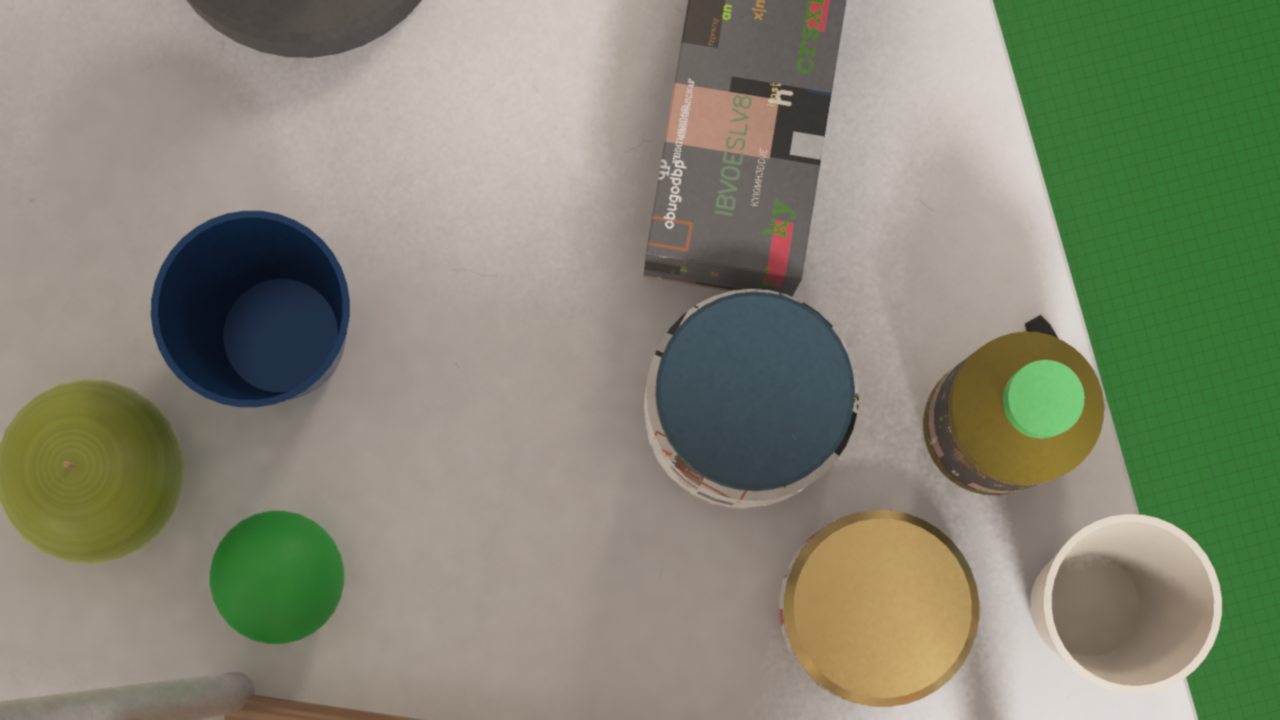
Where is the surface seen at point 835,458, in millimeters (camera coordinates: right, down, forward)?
(81, 41, 997)

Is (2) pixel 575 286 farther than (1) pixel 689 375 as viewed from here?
Yes

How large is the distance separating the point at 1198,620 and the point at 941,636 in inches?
4.32

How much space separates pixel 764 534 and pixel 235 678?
0.240 metres

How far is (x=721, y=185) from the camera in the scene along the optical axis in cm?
101.8

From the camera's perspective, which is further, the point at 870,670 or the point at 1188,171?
the point at 1188,171

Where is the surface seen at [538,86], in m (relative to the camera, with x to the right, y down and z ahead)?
(-0.046, -0.125, 1.093)

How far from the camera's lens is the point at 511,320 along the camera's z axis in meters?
1.081

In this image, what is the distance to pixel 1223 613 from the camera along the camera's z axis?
167.8cm

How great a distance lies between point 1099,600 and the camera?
42.00 inches

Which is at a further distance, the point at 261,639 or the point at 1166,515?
the point at 1166,515

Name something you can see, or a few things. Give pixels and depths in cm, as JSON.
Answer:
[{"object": "can", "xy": [879, 608], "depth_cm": 103.4}, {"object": "jar", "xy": [750, 398], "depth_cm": 98.0}]

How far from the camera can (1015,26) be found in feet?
5.649

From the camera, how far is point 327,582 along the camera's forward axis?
1.022 metres

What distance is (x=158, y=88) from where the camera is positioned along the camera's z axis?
109.1cm

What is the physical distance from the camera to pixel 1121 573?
3.505 feet

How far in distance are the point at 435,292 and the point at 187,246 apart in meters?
0.133

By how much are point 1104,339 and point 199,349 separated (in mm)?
844
